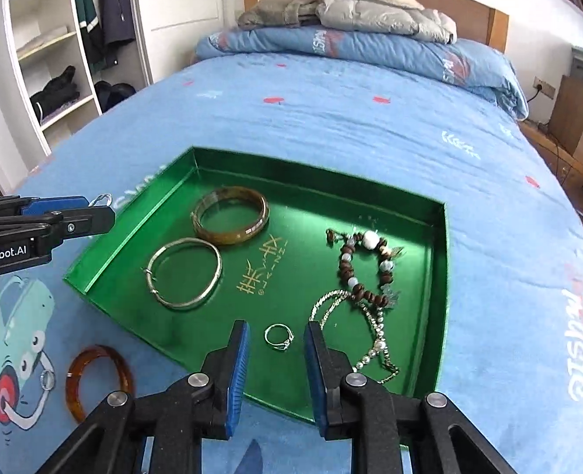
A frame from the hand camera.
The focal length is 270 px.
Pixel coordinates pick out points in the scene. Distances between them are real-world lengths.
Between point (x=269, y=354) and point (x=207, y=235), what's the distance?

12.0 centimeters.

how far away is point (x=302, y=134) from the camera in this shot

40.2 centimeters.

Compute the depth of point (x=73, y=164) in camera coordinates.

40.4 centimeters.

